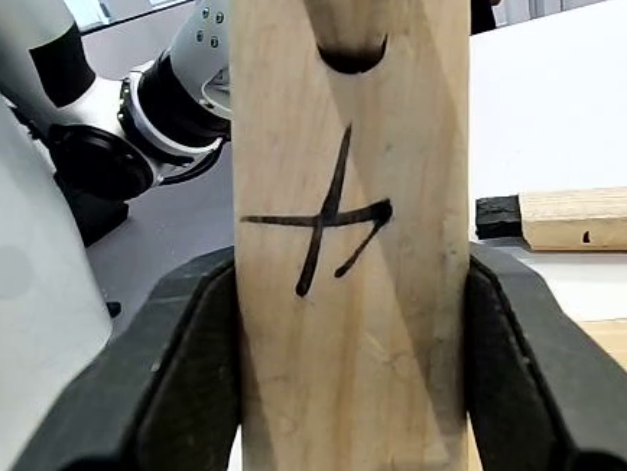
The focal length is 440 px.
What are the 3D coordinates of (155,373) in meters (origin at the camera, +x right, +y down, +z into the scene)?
(-0.021, 0.018, 0.060)

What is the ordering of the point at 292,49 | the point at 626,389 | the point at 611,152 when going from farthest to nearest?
the point at 611,152
the point at 292,49
the point at 626,389

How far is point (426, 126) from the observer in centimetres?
7.4

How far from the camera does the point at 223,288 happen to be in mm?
79

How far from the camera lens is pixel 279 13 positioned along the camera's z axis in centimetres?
7.5

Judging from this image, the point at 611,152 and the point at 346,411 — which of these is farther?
the point at 611,152

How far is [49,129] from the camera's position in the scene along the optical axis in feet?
1.009

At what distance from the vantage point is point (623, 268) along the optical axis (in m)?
0.212

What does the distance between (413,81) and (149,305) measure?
57mm

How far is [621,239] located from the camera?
0.216 metres

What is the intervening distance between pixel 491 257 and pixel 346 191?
2.9 cm

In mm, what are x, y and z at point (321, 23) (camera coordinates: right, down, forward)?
(1, -34, 70)

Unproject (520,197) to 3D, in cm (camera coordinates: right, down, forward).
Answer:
(12.1, -2.2, 25.0)

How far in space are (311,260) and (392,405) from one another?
1.18 inches

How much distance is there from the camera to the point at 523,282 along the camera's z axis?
71 millimetres

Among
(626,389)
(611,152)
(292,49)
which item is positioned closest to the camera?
(626,389)

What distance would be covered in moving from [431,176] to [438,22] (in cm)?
2.6

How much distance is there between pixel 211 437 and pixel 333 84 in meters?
0.063

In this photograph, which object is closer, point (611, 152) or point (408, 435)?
point (408, 435)

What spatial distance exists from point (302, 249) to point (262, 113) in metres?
0.025

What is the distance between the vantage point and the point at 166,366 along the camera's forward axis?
2.41 inches

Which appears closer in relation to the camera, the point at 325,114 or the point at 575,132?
the point at 325,114

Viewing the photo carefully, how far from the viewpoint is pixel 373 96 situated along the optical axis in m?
0.074
